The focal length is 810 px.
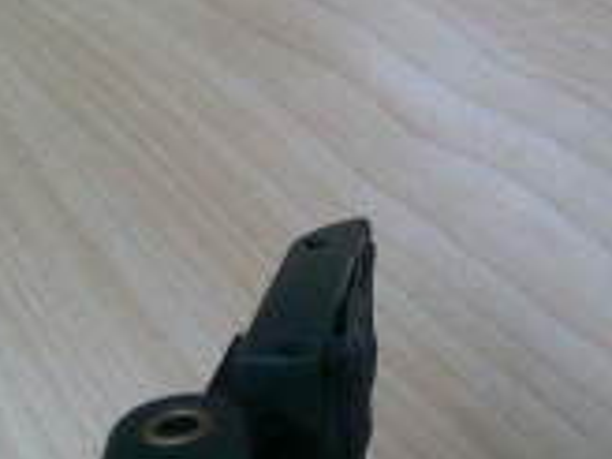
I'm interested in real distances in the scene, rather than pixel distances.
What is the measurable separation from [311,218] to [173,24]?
7.3 cm

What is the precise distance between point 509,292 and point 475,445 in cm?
3.1

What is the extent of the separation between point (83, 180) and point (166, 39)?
44 millimetres

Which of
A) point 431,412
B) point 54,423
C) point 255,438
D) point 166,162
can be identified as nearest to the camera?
point 255,438

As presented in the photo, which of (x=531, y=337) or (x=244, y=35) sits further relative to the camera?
(x=244, y=35)

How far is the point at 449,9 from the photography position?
19.9cm

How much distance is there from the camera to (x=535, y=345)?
15.4cm

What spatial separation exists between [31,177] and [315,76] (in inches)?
2.81

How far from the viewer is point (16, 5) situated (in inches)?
9.38

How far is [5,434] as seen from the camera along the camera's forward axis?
0.176m

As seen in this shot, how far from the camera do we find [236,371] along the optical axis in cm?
7.4

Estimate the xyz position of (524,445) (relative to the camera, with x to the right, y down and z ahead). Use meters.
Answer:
(0.040, 0.040, 0.145)

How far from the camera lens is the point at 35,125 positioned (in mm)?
215

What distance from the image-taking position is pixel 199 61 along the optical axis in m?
0.211

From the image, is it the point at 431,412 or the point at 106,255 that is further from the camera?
the point at 106,255

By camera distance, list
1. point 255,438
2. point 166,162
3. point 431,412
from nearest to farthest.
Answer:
point 255,438
point 431,412
point 166,162

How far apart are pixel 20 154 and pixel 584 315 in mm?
140

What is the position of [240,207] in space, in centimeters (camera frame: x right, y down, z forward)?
(-1.4, -0.5, 18.7)

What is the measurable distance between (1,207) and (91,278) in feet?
0.109

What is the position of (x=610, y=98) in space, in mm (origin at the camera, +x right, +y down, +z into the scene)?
(68, -30, 175)

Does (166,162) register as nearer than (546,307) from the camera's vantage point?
No

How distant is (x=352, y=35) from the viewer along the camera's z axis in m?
0.203

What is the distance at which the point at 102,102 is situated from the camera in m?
0.213
